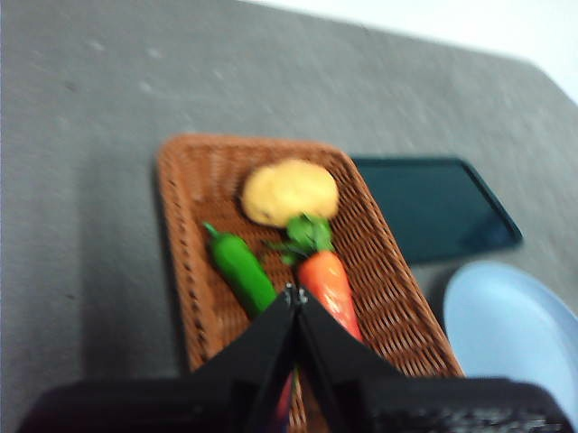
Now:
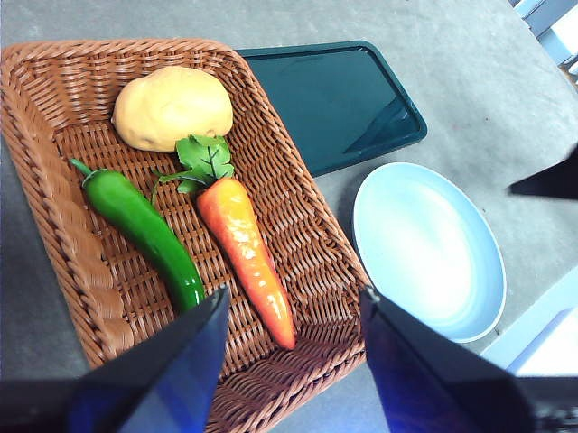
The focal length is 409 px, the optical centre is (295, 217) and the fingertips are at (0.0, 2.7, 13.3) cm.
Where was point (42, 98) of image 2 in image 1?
[193, 177]
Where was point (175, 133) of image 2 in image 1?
[289, 211]
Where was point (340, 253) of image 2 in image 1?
[431, 336]
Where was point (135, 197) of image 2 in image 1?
[250, 258]
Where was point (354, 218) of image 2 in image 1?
[445, 310]
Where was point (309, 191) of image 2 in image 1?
[402, 273]
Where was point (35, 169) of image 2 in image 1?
[182, 223]
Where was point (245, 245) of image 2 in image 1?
[338, 315]
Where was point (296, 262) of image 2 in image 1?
[384, 341]
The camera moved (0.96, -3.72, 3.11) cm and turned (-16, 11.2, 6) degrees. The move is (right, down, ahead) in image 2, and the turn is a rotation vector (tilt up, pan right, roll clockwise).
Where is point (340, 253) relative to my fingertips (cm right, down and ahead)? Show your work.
Match in image 1: (431, 336)
Lens distortion: small
Without the rotation = (431, 336) rotated by (16, -11.2, -6) degrees = (348, 206)
Disparity in y = 206 - 253 = -47 px
Pixels from centre = 206 - 217 = -11 px
Depth = (focal length * move down - pixels from centre * move ahead) / disparity = (409 * (-3.72) - (-11) * 3.11) / (-47) = (-1521.48 - (-34.21)) / (-47) = -1487.27 / (-47) = 31.6 cm
Right of the camera = (x - centre x) * depth / focal length = (340 - 295) * 31.6 / 409 = 3.5 cm
Down from the camera = (y - centre y) * depth / focal length = (253 - 217) * 31.6 / 409 = 2.8 cm
From the fingertips = (right, down, depth) - fingertips = (3.5, 2.8, 31.6) - (0.0, 2.7, 13.3) = (3.5, 0.1, 18.3) cm
Is that point where the fingertips would close? no
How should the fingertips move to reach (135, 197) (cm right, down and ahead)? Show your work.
Match in image 1: (250, 258)
Lens distortion: small
Without the rotation = (250, 258) rotated by (16, -11.2, -6) degrees = (164, 151)
Disparity in y = 151 - 197 = -46 px
Pixels from centre = 151 - 217 = -66 px
Depth = (focal length * move down - pixels from centre * move ahead) / disparity = (409 * (-3.72) - (-66) * 3.11) / (-46) = (-1521.48 - (-205.26)) / (-46) = -1316.22 / (-46) = 28.6 cm
Right of the camera = (x - centre x) * depth / focal length = (135 - 295) * 28.6 / 409 = -11.2 cm
Down from the camera = (y - centre y) * depth / focal length = (197 - 217) * 28.6 / 409 = -1.4 cm
From the fingertips = (right, down, depth) - fingertips = (-11.2, -1.4, 28.6) - (0.0, 2.7, 13.3) = (-11.2, -4.1, 15.3) cm
Is that point where the fingertips would close? no
